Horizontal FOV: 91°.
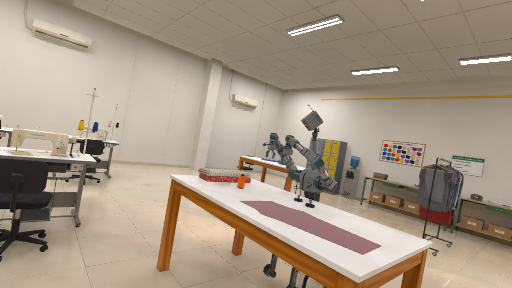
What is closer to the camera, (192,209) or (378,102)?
(192,209)

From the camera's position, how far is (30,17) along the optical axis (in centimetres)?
570.4

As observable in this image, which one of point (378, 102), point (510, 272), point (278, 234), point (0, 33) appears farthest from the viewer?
point (378, 102)

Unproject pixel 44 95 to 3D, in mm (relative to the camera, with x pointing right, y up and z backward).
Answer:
(-5058, 1160, -6019)

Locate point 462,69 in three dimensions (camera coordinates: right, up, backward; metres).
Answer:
(4.856, 1.752, -5.918)

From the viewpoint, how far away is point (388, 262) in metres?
1.11

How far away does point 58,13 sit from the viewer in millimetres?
6007

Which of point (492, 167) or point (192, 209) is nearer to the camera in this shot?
point (192, 209)

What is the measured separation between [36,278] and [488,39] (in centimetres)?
696.5

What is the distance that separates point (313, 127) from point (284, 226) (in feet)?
3.88

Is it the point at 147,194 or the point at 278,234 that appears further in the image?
the point at 147,194

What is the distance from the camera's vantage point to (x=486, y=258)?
4305mm

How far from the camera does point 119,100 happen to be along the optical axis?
706.3cm

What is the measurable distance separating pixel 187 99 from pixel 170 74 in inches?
36.79

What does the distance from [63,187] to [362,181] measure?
25.148ft

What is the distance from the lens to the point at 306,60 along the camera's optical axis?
711.1 cm

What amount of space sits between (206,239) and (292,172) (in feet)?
4.66

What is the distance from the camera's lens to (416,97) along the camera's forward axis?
7195 mm

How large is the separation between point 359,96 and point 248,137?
14.405 ft

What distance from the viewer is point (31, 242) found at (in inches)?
87.10

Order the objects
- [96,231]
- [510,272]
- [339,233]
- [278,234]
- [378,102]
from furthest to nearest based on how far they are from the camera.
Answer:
[378,102] > [510,272] > [96,231] > [339,233] > [278,234]

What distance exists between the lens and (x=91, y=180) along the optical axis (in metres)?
4.88

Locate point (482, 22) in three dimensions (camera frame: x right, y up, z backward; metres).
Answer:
(3.637, 1.951, -4.041)
